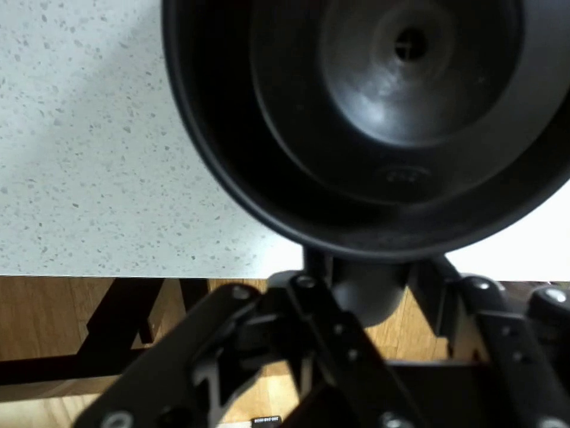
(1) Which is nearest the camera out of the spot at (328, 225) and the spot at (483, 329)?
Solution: The spot at (483, 329).
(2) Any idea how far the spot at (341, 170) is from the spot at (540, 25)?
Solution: 6.0 centimeters.
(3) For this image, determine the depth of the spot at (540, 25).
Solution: 10.6 centimeters.
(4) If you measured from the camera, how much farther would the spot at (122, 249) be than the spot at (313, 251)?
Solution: 17.9 centimeters.
